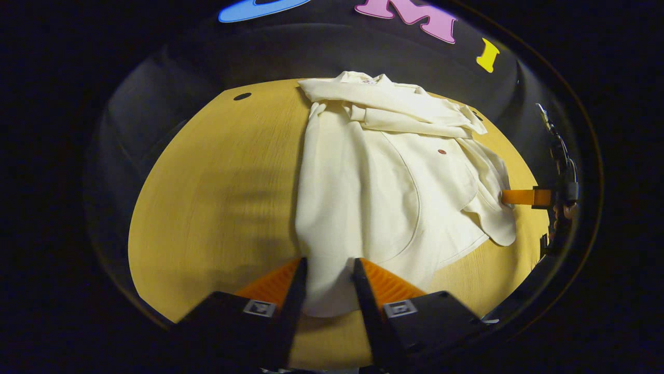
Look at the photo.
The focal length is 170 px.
Is pixel 334,267 nearer to the point the photo was taken from than pixel 196,147?
yes

Does pixel 230,158 appear deeper in the image than pixel 347,214?
yes

Can you estimate how far pixel 230,158 is from pixel 262,209? (in inches) Round it.
approximately 5 inches

Find the depth of pixel 376,268. (in inches) Round it.
approximately 5 inches

Work out how far pixel 262,209 is from the camera's viewpoint. (in inches) Round it.
approximately 7 inches

Camera-to-pixel 321,182 range? (in inches) Round it.
approximately 7 inches

So how far is pixel 334,267 from pixel 321,182? (in inches) Round it.
approximately 4 inches

